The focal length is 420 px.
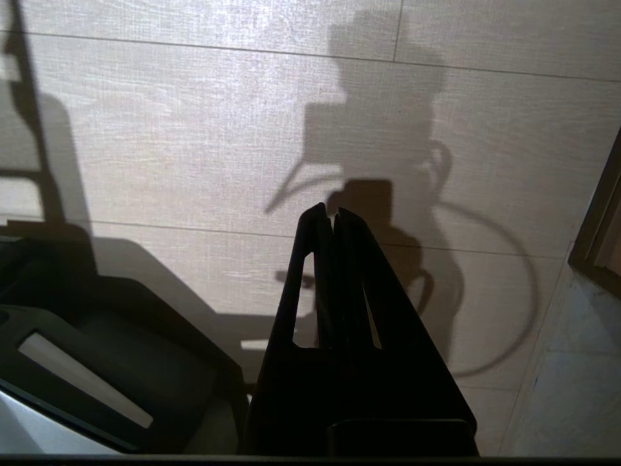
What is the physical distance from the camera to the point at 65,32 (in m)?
0.409

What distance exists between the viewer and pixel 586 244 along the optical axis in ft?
1.563

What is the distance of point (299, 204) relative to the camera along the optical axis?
47.7 centimetres

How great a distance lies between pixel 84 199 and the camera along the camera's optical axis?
18.62 inches

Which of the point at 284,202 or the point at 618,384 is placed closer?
the point at 284,202

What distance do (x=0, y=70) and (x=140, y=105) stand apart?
0.145 meters

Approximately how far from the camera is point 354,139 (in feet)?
1.476

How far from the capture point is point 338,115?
441mm

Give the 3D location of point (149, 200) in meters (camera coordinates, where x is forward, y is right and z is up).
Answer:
(0.474, -0.184, 0.036)

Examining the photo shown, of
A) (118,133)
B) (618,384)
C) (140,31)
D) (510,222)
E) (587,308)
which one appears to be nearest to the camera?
(140,31)

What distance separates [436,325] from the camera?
0.535 m

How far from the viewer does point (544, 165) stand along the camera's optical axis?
0.461m

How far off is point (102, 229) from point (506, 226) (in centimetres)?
47.0

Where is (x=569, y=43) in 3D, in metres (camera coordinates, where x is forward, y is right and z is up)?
(0.416, 0.254, 0.187)

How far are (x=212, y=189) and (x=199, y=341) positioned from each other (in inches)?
8.17

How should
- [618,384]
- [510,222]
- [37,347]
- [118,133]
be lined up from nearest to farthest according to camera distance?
1. [37,347]
2. [118,133]
3. [510,222]
4. [618,384]

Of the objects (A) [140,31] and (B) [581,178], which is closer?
(A) [140,31]

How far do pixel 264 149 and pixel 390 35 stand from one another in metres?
0.170

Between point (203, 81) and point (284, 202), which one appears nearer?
point (203, 81)

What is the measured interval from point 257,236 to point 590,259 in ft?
1.231

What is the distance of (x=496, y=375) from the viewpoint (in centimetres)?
56.3

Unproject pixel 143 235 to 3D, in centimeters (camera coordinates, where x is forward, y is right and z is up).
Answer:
(49.1, -19.8, -0.4)
